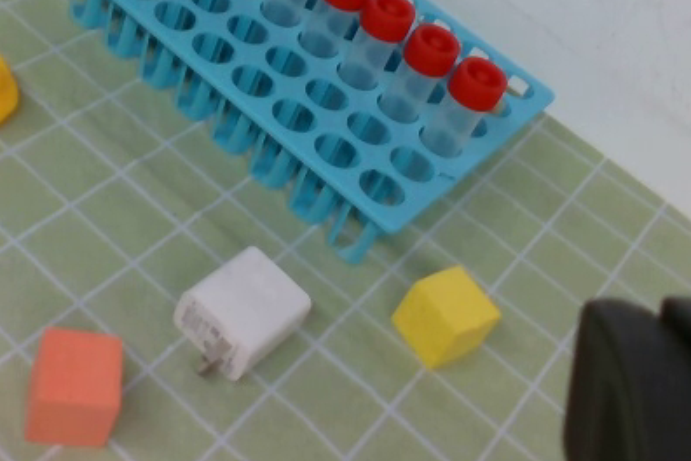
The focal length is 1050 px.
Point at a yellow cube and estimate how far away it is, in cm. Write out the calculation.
Pixel: (445, 316)
Edges: (408, 346), (479, 287)
Size in the image = sqrt((479 - 408)**2 + (346 - 287)**2) = 92 px
Actual size ~ 4.9 cm
Distance = focal length * actual size / size in the image = 1050 * 4.9 / 92 = 55.9 cm
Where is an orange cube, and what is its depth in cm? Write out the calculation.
Pixel: (75, 388)
Edges: (70, 446), (81, 330)
Size in the image = sqrt((81 - 70)**2 + (446 - 330)**2) = 117 px
Actual size ~ 5.0 cm
Distance = focal length * actual size / size in the image = 1050 * 5.0 / 117 = 44.9 cm
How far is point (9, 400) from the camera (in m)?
0.480
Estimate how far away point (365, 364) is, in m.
0.550
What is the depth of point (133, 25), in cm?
66.0
